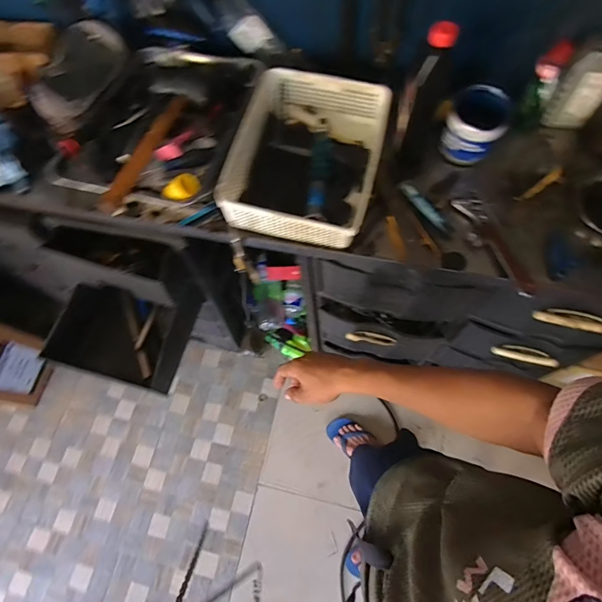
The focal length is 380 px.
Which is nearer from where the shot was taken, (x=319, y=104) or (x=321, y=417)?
(x=319, y=104)

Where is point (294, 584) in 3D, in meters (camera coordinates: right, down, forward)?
(-0.021, 0.883, 1.193)

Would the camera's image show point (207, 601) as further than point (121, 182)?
Yes

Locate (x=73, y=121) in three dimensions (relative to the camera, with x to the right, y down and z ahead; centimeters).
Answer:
(-43.6, -34.5, 73.6)

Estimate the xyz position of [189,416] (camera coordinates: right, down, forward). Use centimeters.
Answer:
(-40.8, 42.5, 140.7)

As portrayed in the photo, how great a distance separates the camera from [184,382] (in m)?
1.455

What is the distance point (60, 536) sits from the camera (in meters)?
1.286

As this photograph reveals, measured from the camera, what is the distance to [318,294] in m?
0.926

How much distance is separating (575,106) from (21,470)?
6.235 ft

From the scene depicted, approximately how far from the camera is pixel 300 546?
123.6 cm

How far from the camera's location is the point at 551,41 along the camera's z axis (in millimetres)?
651

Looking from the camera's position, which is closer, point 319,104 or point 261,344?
point 319,104

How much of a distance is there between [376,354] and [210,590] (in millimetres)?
905

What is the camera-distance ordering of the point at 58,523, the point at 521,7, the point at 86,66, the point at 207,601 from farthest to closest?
the point at 58,523 → the point at 207,601 → the point at 86,66 → the point at 521,7

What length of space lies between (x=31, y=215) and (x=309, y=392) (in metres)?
0.738

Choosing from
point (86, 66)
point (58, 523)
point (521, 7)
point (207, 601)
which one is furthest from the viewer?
point (58, 523)

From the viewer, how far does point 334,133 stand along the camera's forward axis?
2.588ft

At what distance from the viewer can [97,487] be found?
133.9cm

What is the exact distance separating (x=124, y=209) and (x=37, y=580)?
128.8 cm

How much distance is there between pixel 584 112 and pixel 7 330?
66.53 inches

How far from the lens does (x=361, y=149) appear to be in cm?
73.3

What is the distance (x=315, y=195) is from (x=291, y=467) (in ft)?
3.249

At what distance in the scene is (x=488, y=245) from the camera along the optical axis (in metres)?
0.661
